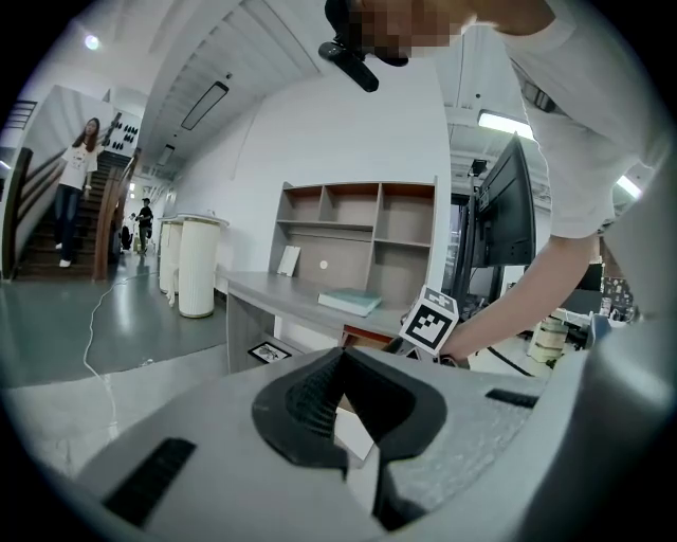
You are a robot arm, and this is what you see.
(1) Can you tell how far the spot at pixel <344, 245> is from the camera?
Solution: ~0.909 m
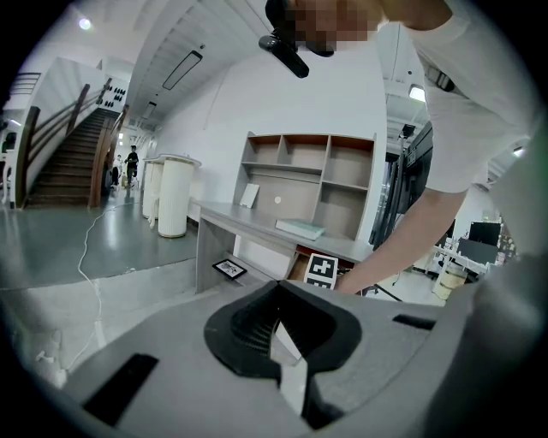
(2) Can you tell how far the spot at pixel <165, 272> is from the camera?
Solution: ~0.680 m
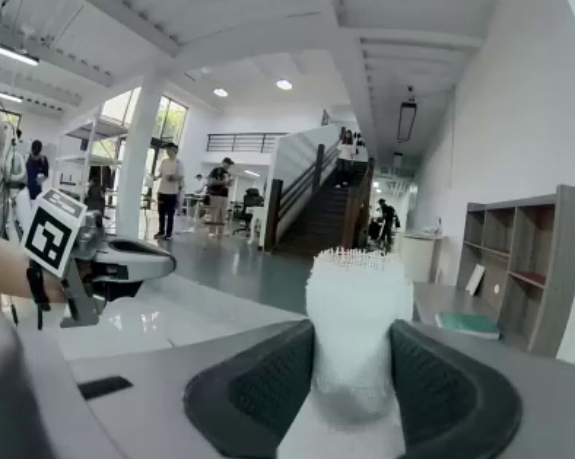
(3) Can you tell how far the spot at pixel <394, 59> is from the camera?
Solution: ~1.775 m
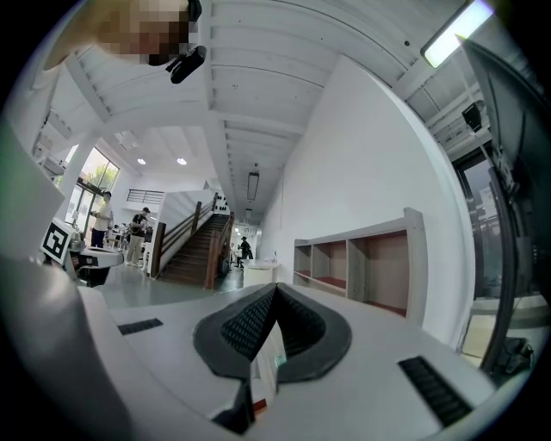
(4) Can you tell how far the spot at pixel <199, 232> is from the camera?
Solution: ~4.522 m
